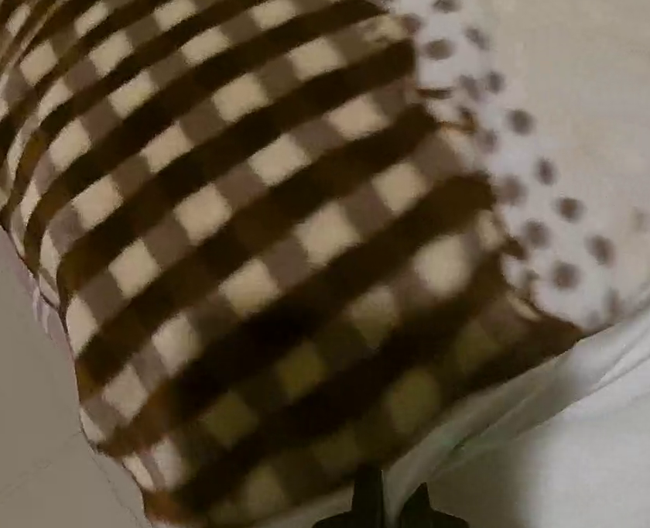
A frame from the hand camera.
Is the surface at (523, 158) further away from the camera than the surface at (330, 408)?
yes
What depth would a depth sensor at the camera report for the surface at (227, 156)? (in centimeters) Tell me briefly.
16.0 centimetres, roughly.
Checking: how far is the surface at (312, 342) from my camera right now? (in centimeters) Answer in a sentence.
That's 15.0 centimetres.
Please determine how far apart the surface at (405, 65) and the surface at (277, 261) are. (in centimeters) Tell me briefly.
Roughly 8.9 centimetres.
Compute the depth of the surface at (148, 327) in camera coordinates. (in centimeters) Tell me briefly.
Looks like 15.2 centimetres.
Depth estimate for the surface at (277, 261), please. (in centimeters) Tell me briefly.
Maybe 15.4 centimetres.
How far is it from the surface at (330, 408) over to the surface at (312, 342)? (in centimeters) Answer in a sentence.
They're about 2.2 centimetres apart.
